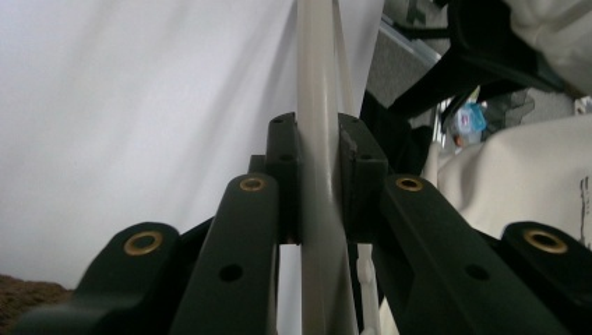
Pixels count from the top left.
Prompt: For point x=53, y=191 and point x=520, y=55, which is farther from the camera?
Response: point x=520, y=55

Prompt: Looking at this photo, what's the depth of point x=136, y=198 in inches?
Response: approximately 8.8 inches

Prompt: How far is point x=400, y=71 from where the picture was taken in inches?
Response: approximately 55.8 inches

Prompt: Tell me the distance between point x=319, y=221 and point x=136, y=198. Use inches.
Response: approximately 7.3 inches

